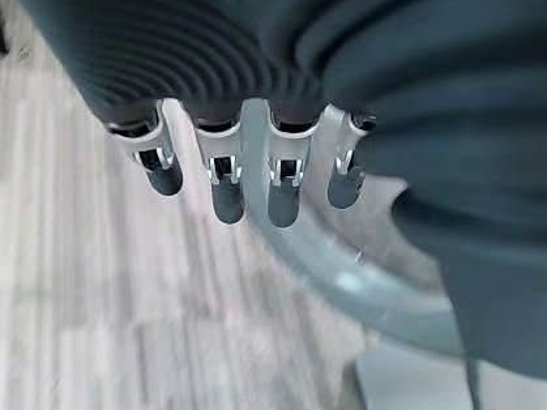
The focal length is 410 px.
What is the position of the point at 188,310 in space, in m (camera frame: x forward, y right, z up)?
(0.619, -0.133, -0.164)

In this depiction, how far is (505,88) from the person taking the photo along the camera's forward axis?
0.054 metres

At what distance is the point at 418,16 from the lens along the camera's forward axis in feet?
0.187

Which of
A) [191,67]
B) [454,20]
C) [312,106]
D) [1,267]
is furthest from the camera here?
[1,267]

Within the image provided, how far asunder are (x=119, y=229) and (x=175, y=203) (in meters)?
0.109

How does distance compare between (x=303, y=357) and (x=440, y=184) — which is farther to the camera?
(x=303, y=357)

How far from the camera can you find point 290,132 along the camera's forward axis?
13.6cm

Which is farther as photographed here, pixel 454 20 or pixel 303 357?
pixel 303 357

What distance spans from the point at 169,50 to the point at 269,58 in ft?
0.064

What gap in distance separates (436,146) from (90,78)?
0.232ft

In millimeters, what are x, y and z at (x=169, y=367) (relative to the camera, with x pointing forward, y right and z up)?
(556, -150, -232)

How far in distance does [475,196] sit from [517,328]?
26 mm

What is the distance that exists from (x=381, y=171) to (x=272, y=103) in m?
0.051

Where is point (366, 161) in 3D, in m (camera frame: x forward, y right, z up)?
(0.077, 0.017, 0.008)

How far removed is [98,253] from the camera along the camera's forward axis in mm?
625

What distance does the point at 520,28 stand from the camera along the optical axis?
0.168 feet

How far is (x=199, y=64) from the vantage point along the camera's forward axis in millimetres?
84

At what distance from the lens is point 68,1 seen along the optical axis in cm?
7.0

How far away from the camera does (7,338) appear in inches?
20.03

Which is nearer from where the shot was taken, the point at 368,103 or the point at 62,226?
the point at 368,103

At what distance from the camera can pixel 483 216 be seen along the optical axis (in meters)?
0.064

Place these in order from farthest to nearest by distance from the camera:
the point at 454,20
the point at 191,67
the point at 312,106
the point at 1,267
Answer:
the point at 1,267, the point at 312,106, the point at 191,67, the point at 454,20
